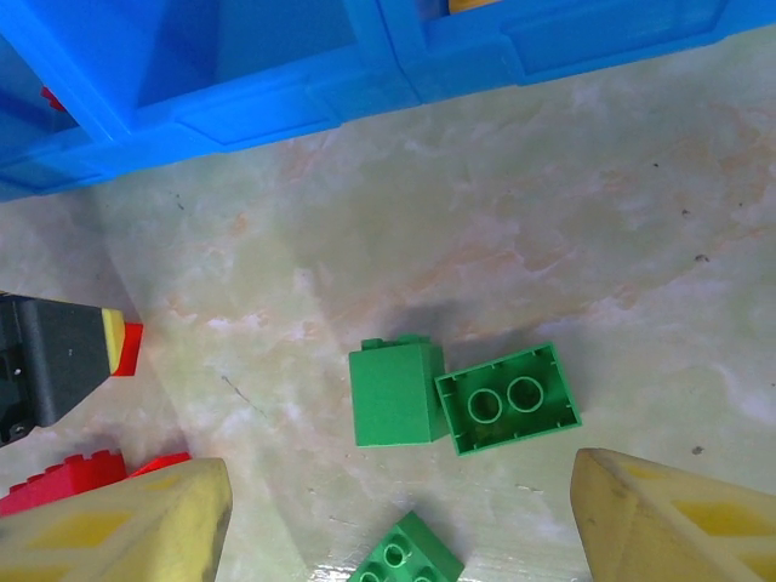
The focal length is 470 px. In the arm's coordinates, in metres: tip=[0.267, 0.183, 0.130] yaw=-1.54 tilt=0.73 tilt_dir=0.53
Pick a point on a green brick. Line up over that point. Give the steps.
Green brick: at (511, 399)
Spot straight below the gripper: (503, 429)
Error right in the image ≈ 0.005 m
Error up in the image ≈ 0.012 m
Image right, in the arm's axes = (cos(yaw), sin(yaw)) = (cos(-1.54), sin(-1.54)) = (0.031, -1.000)
Image up, in the arm's axes = (-sin(yaw), cos(yaw)) = (1.000, 0.031)
Move = error right × image right + error up × image up = 0.005 × (0.031, -1.000) + 0.012 × (1.000, 0.031) = (0.012, -0.005) m
Goal = tip + move = (0.267, 0.183) + (0.012, -0.005) = (0.279, 0.178) m
Length of the move = √(0.012² + (-0.005)²) = 0.013 m
Lined up before the move (within 0.02 m)? 0.013 < 0.02, so yes
